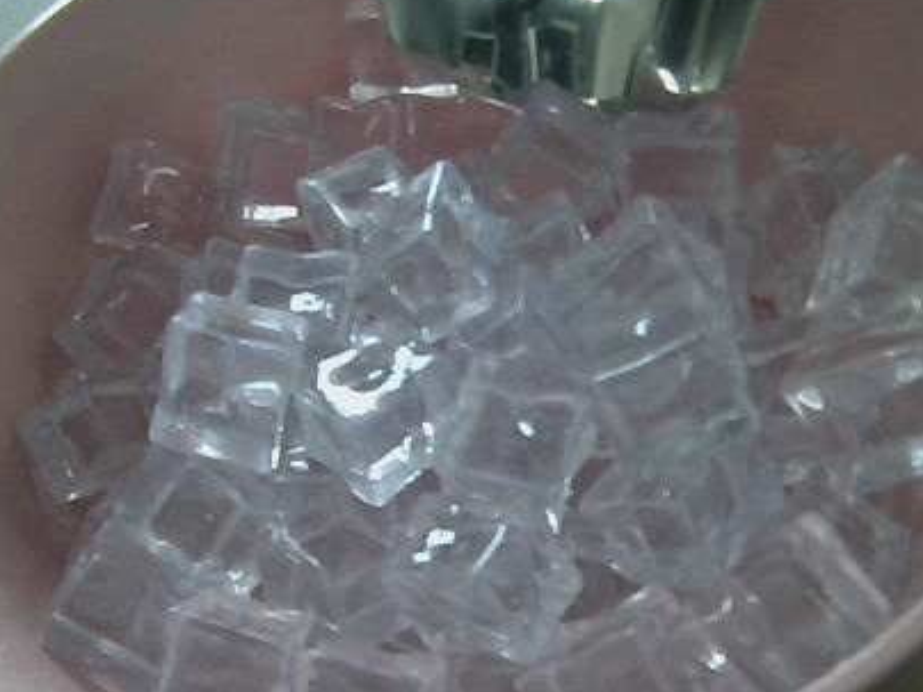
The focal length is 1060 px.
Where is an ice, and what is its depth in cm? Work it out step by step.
Pixel: (231, 352)
Edge pixels: (207, 455), (244, 304)
Size in pixels = sqrt((244 - 207)^2 + (455 - 304)^2) = 155 px
Actual size: about 2.9 cm
Distance from the camera = focal length * actual size / size in pixels = 1060 * 2.9 / 155 = 19.8 cm
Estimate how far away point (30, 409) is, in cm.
21.8
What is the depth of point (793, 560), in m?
0.153
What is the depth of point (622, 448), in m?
0.173
